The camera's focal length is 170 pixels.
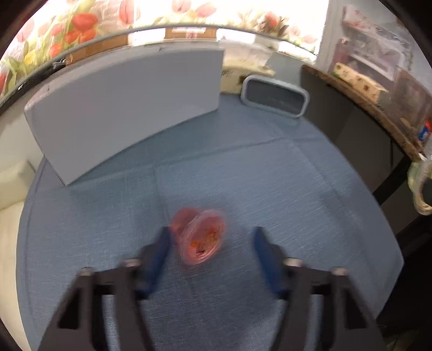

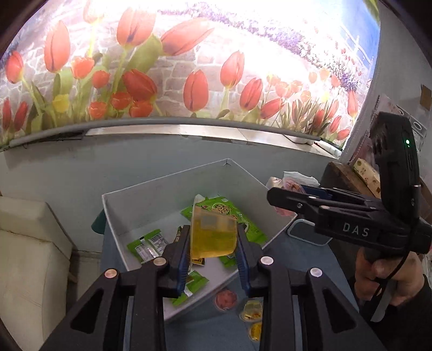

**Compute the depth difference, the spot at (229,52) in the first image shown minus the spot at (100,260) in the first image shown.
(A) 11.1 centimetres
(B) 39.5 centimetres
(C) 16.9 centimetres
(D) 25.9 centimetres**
C

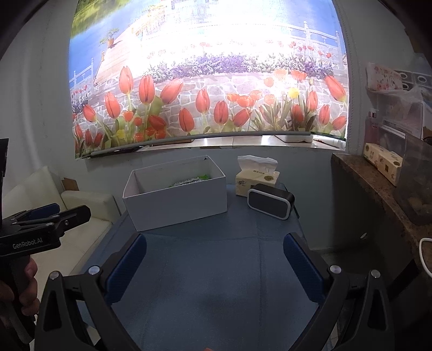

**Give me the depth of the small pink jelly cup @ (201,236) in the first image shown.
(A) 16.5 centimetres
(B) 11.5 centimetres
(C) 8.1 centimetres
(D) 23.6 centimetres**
B

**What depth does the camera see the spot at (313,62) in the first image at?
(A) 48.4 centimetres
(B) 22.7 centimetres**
A

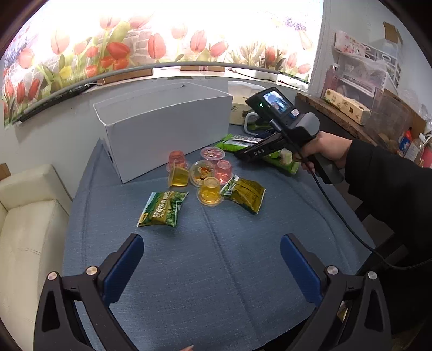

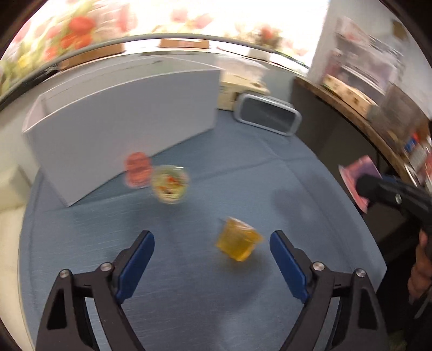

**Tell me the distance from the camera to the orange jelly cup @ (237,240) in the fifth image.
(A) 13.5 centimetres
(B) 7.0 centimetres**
A

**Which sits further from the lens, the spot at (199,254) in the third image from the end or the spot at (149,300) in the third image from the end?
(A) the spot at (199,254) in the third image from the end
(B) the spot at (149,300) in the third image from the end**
A

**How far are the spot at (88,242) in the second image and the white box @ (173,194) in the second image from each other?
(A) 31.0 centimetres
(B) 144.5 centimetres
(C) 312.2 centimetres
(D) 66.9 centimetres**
D

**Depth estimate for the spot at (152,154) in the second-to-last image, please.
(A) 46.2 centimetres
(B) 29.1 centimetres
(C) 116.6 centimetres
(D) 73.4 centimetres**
B

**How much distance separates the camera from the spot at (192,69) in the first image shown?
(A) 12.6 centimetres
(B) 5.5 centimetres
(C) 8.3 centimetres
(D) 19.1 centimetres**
D

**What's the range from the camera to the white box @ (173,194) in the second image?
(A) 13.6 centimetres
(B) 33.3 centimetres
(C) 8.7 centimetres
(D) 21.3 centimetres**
B

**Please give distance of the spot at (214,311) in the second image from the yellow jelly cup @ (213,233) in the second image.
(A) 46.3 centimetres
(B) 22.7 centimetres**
B

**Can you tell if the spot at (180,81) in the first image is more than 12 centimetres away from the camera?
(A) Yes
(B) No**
A

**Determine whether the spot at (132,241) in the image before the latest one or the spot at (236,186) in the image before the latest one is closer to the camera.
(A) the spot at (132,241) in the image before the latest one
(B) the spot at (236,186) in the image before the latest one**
A

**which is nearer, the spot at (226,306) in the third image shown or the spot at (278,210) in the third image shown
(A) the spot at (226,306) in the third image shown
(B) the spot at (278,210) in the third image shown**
A

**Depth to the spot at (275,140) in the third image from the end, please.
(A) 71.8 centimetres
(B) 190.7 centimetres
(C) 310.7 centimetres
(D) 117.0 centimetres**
A

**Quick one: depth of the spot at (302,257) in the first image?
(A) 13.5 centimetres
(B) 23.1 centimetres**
A

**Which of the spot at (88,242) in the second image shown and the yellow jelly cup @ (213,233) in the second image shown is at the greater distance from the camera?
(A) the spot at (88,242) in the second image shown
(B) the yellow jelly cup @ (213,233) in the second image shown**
A

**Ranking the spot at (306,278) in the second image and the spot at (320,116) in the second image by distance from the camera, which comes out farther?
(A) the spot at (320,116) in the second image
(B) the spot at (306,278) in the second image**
A

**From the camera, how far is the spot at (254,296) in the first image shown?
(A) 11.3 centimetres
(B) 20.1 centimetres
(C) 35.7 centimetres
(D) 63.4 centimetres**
A

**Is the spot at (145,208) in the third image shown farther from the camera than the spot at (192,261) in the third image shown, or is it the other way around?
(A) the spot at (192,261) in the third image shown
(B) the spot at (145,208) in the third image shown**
B

